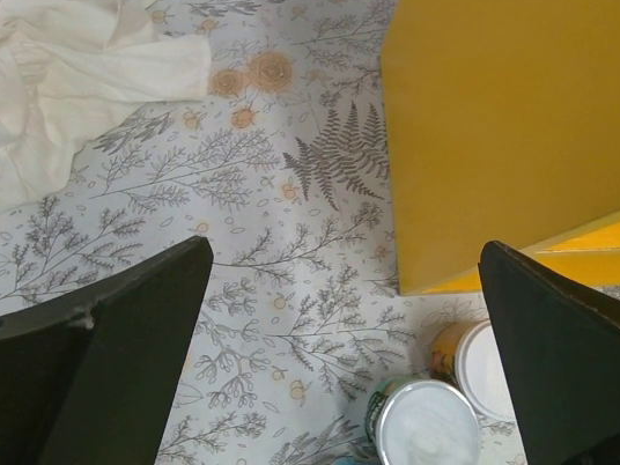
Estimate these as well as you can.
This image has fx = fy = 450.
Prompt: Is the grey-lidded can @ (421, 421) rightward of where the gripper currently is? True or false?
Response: True

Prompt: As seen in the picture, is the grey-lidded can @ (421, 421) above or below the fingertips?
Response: Below

